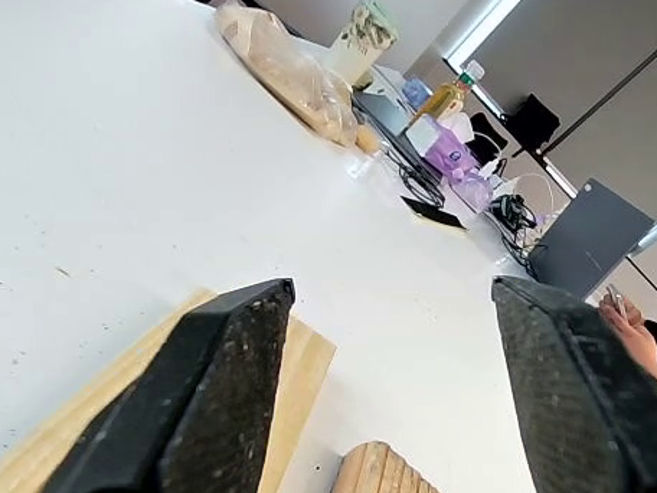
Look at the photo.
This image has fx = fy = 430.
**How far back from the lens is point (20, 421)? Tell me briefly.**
It's roughly 14.2 cm from the lens.

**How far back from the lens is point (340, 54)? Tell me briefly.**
It's roughly 78.5 cm from the lens.

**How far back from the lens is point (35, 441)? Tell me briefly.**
It's roughly 12.4 cm from the lens.

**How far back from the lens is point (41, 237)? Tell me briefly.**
It's roughly 19.5 cm from the lens.

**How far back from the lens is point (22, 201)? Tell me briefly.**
It's roughly 20.2 cm from the lens.

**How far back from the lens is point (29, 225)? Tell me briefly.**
It's roughly 19.6 cm from the lens.

